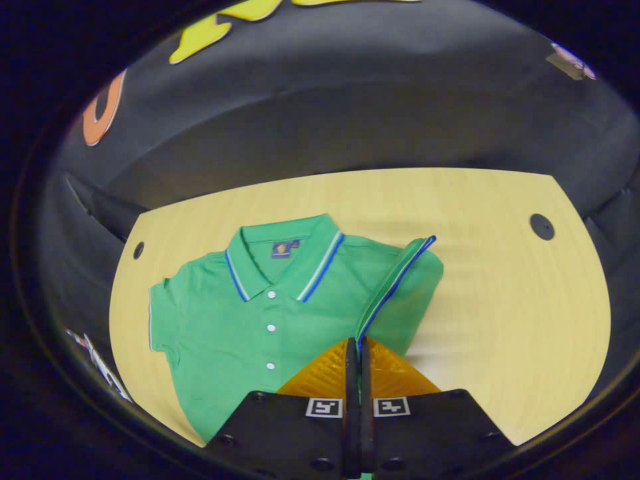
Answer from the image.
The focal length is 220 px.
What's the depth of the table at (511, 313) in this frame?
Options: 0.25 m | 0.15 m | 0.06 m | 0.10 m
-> 0.15 m
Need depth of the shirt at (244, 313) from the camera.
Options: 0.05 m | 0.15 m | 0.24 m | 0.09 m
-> 0.24 m
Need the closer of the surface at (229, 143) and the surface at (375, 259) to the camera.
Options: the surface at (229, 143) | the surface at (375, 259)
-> the surface at (375, 259)
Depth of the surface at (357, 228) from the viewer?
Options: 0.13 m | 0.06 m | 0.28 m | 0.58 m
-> 0.28 m
